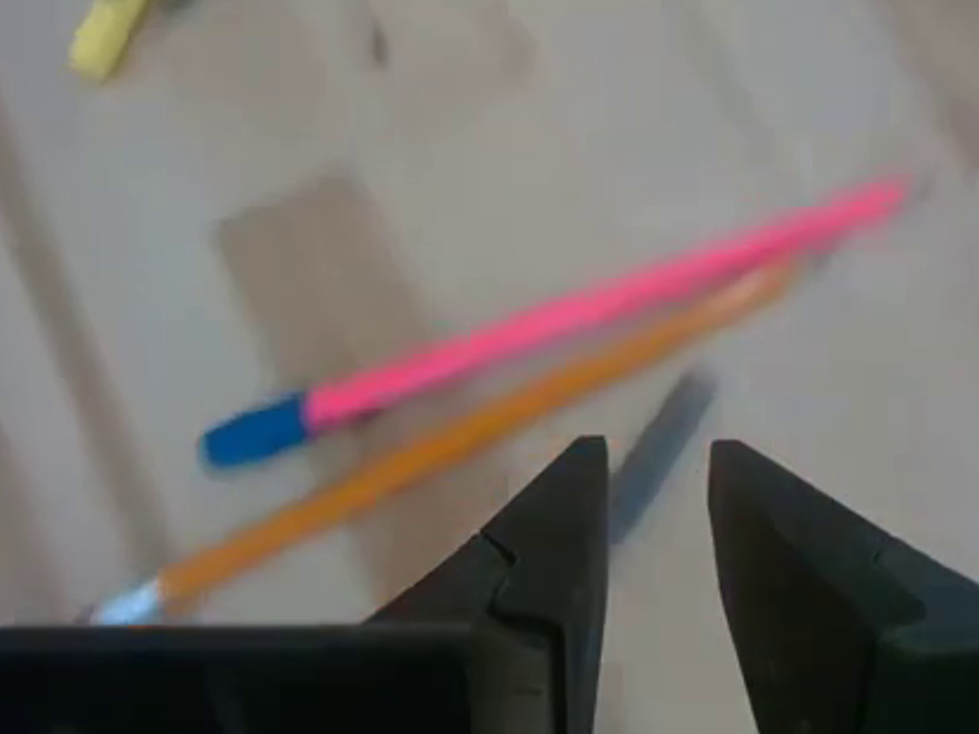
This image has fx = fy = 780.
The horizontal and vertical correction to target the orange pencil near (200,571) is 9.7 centimetres left and 5.4 centimetres down.
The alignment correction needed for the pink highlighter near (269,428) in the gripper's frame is 8.2 centimetres left and 2.4 centimetres down.
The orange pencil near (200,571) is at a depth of 17.1 centimetres.
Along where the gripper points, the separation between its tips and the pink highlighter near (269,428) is 5.8 centimetres.
